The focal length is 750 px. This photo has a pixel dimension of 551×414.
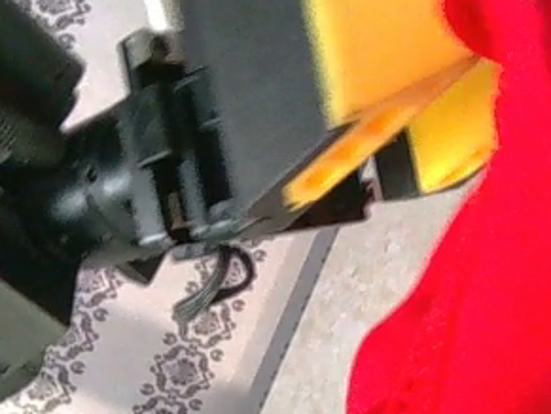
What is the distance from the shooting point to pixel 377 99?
0.155m

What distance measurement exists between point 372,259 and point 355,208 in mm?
452

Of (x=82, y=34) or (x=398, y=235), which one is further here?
(x=82, y=34)

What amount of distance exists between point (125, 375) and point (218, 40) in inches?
26.28

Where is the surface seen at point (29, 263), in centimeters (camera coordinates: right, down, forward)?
(-8.8, 2.1, 27.8)

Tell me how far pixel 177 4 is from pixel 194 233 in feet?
0.189

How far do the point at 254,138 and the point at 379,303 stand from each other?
0.489 m

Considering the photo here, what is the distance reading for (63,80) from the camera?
260 mm

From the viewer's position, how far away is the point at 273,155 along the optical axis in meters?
0.166

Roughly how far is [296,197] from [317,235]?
655 millimetres

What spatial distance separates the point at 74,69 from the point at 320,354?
0.482 m

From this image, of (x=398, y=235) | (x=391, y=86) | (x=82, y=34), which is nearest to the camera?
(x=391, y=86)

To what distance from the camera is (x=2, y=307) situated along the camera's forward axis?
0.879ft

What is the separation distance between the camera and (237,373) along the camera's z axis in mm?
831

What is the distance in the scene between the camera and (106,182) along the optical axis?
0.250 metres

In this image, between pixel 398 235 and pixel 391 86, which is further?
pixel 398 235

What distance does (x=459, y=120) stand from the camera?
0.222 m

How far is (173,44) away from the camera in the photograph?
21.1 centimetres

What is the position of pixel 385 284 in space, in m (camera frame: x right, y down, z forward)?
(0.096, 0.068, 0.642)

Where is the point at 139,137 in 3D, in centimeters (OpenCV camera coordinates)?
(-3.6, -1.8, 20.3)

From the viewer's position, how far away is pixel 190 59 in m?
0.192

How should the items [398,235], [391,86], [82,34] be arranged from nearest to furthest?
[391,86]
[398,235]
[82,34]
